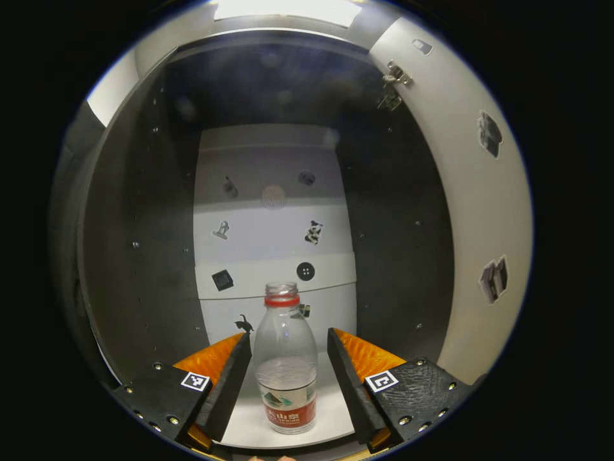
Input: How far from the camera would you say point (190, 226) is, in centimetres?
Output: roughly 37.3 centimetres
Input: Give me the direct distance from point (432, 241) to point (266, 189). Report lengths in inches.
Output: roughly 14.7 inches
